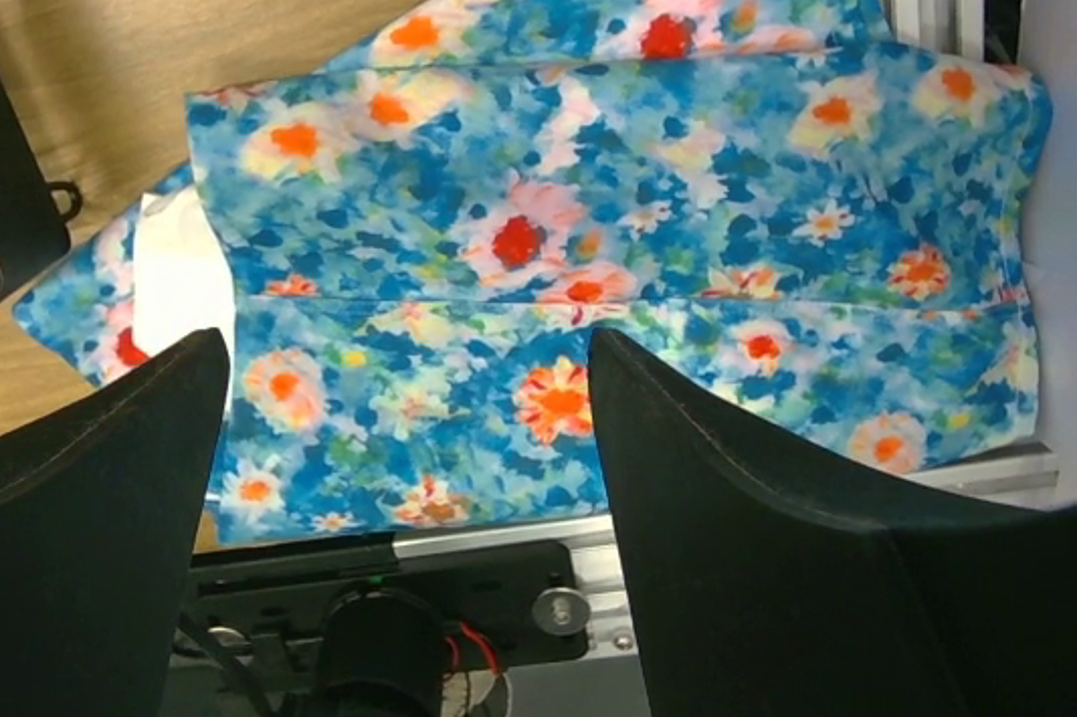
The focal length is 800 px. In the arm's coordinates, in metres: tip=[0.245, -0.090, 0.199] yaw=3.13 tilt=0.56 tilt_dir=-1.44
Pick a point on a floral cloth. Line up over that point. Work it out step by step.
Floral cloth: pixel (591, 239)
Going straight down, the gripper lands at: (458, 154)
Gap right in the picture ~ 0.052 m
Gap up in the picture ~ -0.033 m
Picture right, in the arm's axes = (cos(yaw), sin(yaw)) = (cos(3.13), sin(3.13)) = (-1.000, 0.012)
Picture up, in the arm's axes = (-sin(yaw), cos(yaw)) = (-0.012, -1.000)
Move = gap right * picture right + gap up * picture up = 0.052 * (-1.000, 0.012) + (-0.033) * (-0.012, -1.000) = (-0.052, 0.034) m
Goal = tip + move = (0.245, -0.090) + (-0.052, 0.034) = (0.193, -0.056) m
Length of the move = sqrt((-0.052)**2 + 0.034**2) = 0.062 m
Already lined up (within 0.02 m)? 0.062 >= 0.02, so no
